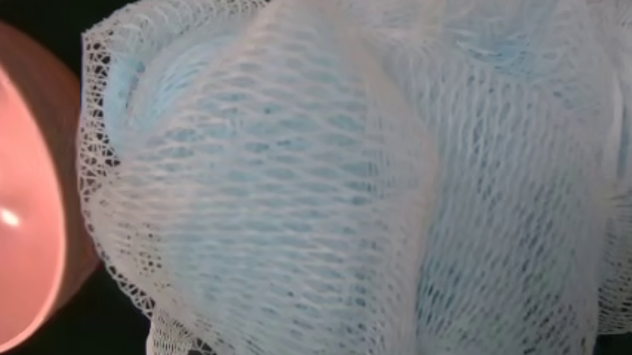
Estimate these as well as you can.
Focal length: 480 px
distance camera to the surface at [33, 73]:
18.6 centimeters.
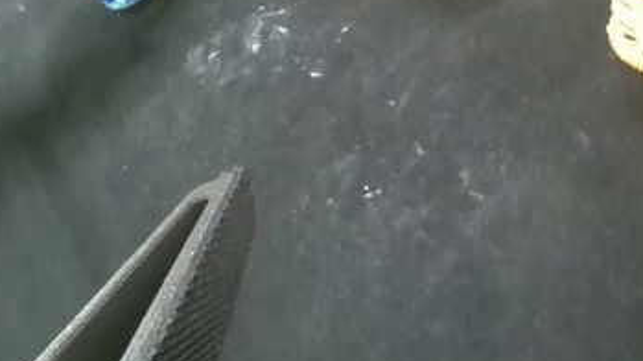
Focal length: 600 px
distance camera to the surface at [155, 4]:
51.2 centimeters.
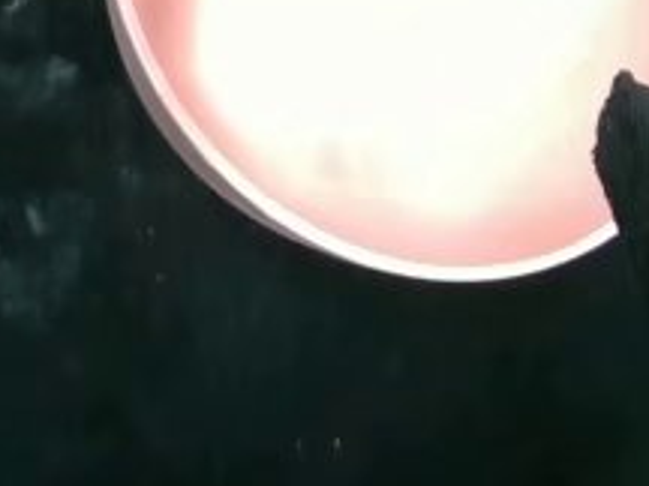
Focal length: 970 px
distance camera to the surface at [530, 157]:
25.7 centimeters.
